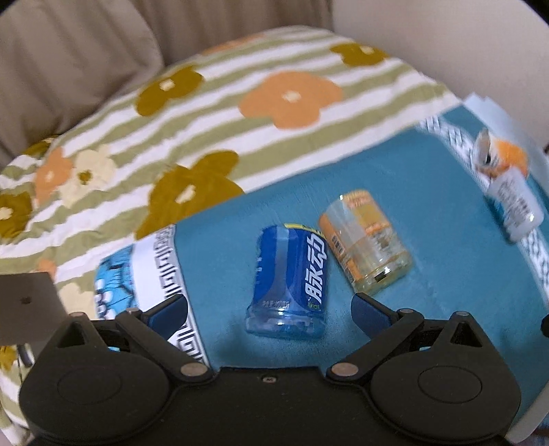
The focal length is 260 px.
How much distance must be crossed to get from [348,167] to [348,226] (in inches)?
4.83

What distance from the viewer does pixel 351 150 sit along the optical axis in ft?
1.738

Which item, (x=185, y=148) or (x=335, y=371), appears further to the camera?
(x=185, y=148)

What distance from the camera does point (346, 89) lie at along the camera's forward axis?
0.621m

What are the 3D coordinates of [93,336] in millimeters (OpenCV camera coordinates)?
(-61, 34, 69)

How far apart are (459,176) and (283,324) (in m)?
0.294

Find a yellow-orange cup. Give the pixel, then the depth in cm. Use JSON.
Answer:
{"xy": [367, 245], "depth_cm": 18.8}

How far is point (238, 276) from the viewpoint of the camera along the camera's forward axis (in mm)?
254

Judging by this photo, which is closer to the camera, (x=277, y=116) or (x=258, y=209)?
(x=258, y=209)

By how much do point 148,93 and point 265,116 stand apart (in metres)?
0.489

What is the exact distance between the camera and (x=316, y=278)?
0.630 feet

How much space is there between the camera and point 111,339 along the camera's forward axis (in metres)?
0.083

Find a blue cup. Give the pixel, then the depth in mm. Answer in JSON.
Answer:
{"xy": [290, 283], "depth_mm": 181}

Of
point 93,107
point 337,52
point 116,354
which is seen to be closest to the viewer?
point 116,354

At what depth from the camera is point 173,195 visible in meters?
0.554

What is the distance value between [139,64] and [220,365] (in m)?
1.152

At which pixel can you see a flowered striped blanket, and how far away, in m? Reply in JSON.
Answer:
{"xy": [206, 113], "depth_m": 0.653}

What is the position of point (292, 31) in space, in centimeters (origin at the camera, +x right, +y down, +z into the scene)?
(10.4, -92.1, 86.6)

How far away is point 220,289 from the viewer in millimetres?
250

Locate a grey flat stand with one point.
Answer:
[24,302]

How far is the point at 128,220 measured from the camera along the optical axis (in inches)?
21.56

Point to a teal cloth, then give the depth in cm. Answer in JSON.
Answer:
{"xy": [429, 192], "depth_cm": 26.0}
